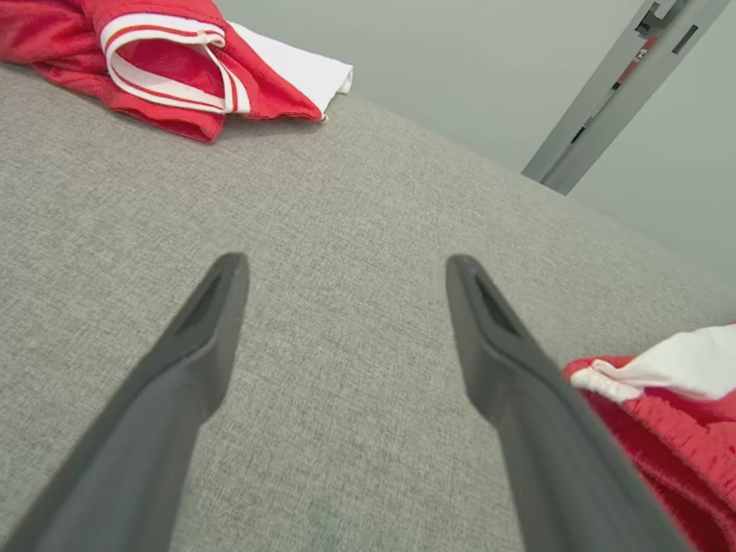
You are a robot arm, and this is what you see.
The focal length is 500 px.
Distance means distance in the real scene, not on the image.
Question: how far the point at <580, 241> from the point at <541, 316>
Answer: 4.4 inches.

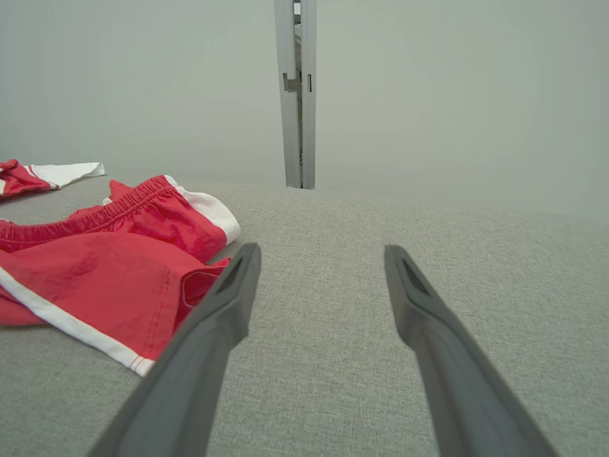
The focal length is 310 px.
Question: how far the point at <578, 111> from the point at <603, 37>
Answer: 5.1 inches.

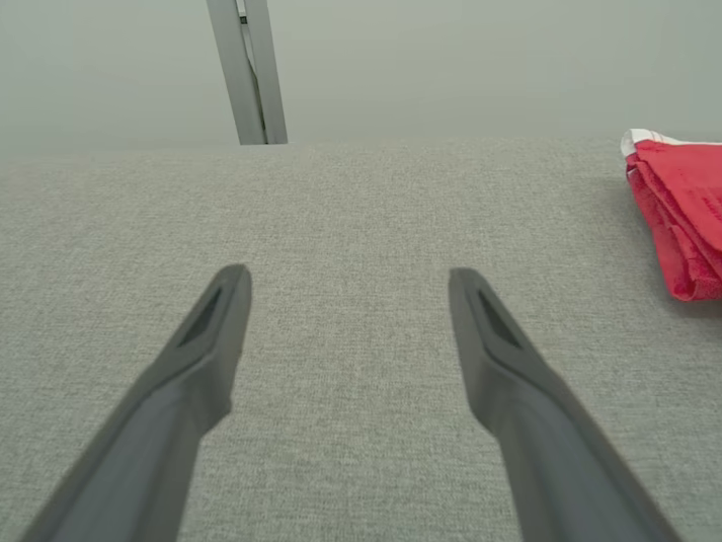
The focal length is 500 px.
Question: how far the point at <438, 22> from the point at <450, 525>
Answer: 24.5 inches.

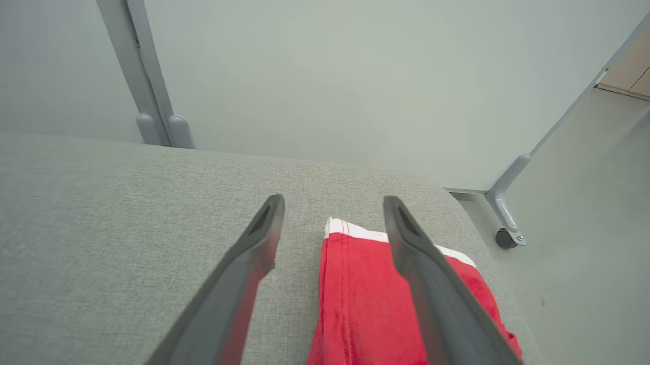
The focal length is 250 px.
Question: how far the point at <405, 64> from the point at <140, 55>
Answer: 20.9 inches.

